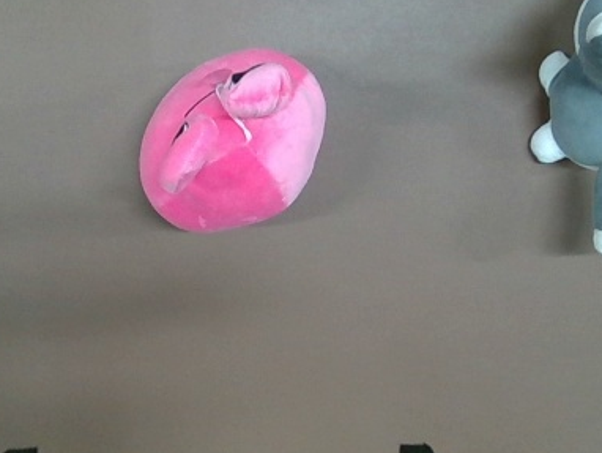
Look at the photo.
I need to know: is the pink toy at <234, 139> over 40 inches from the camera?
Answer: no
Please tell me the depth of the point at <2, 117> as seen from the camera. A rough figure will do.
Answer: The depth is 0.61 metres.
